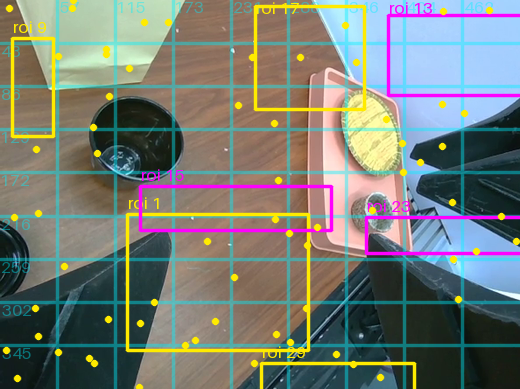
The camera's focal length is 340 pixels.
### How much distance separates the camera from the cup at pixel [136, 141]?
40.4 centimeters

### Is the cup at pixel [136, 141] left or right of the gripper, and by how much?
left by 16.8 centimeters

